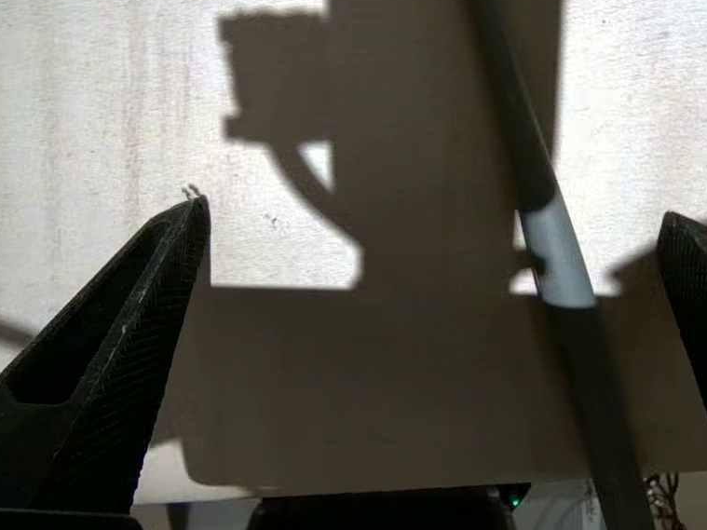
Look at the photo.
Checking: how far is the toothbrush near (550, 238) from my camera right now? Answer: ~12.3 centimeters.
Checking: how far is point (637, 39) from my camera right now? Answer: ~11.1 centimeters.
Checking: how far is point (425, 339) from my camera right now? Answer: ~13.3 centimeters.
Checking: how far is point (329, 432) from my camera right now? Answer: ~14.2 centimeters.
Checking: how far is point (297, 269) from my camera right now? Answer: ~13.1 centimeters.
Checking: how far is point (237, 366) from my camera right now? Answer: ~13.9 centimeters.
